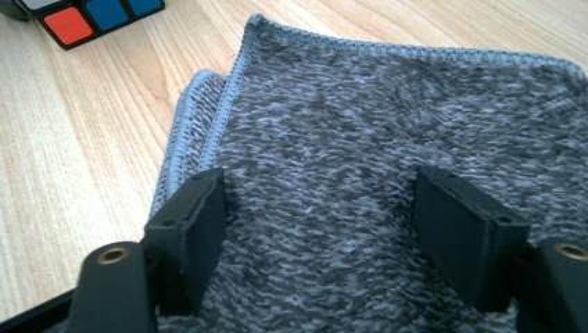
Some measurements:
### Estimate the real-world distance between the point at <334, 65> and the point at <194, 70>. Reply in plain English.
My estimate is 6.6 cm.

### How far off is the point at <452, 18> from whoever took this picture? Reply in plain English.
15.8 cm or so.

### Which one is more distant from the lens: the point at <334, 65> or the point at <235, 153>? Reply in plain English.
The point at <334, 65> lies farther out.

